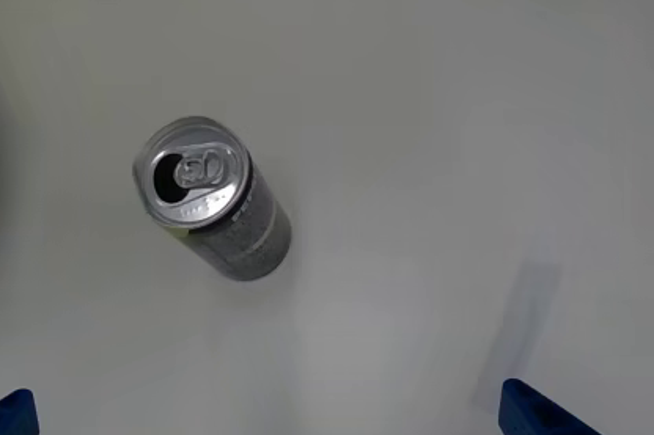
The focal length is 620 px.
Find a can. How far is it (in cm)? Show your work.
Position in the image: (205, 186)
Edges: (178, 238), (253, 162)
Size in the image = √((253 - 178)² + (238 - 162)²) = 107 px
Actual size ≈ 4.7 cm
Distance = focal length · actual size / size in the image = 620 · 4.7 / 107 = 27.2 cm
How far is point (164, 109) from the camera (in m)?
0.401
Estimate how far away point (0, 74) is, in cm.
43.8
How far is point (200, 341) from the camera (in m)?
0.351
